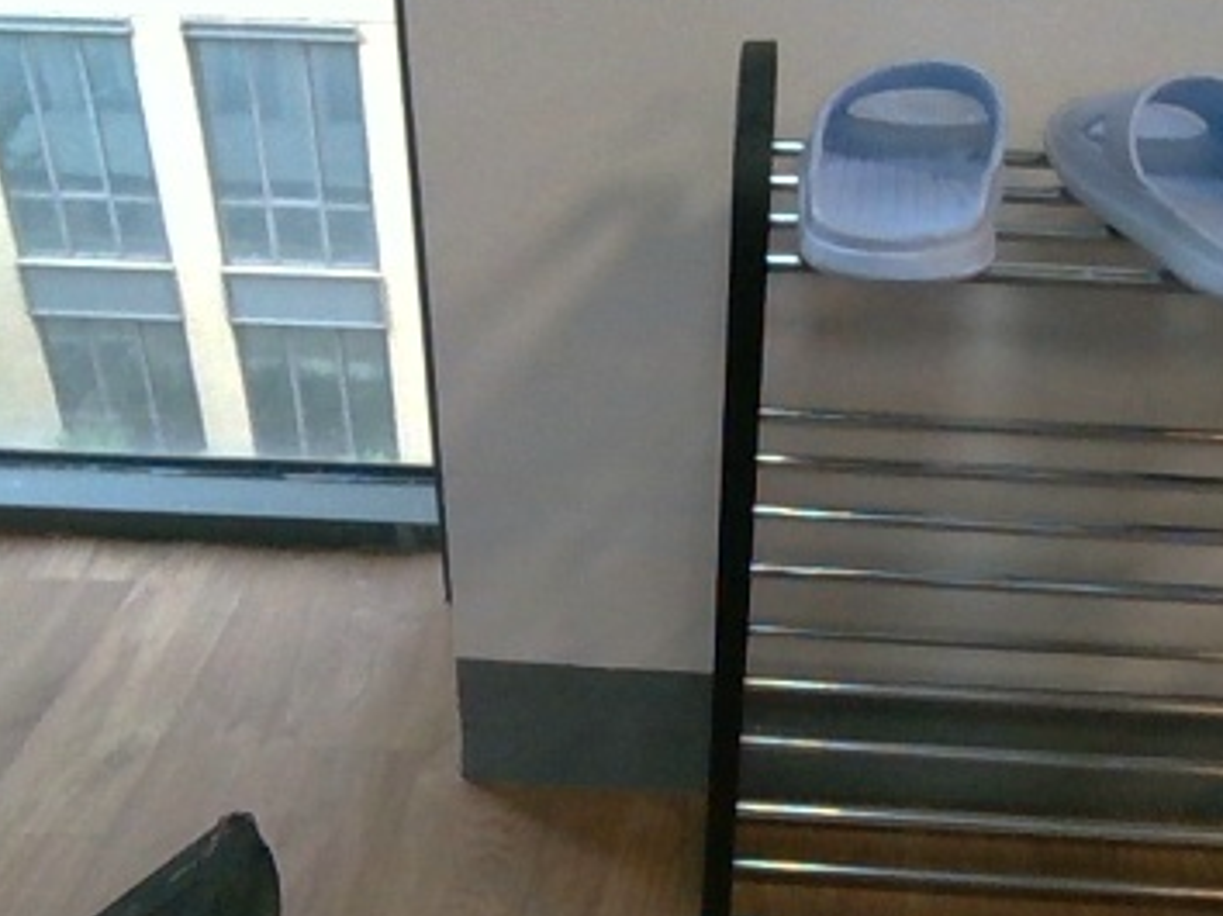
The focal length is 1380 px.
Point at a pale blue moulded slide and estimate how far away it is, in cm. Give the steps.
Pixel: (903, 150)
Edges: (806, 171), (1000, 171)
Span in pixels = 1000 − 806 = 194 px
Actual span ≈ 8.7 cm
Depth = focal length × actual span / span in pixels = 1380 × 8.7 / 194 = 61.9 cm
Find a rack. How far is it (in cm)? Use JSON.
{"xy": [982, 852], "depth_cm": 92.4}
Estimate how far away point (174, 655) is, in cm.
116.8
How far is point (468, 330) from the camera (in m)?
0.819
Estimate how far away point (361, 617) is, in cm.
121.7
